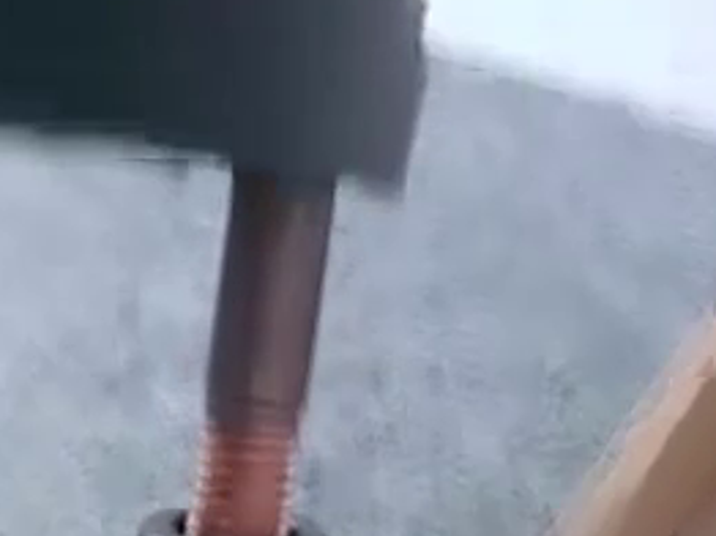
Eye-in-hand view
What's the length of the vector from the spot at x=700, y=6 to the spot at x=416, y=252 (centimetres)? 14.6 centimetres
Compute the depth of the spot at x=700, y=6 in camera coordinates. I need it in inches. Its depth is about 15.7 inches.
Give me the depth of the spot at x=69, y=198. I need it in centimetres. Approximately 31.8 centimetres.
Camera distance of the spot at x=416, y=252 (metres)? Its depth is about 0.311 metres.
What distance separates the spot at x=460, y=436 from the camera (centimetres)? About 25.1 centimetres from the camera.
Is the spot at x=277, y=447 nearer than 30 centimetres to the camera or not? yes
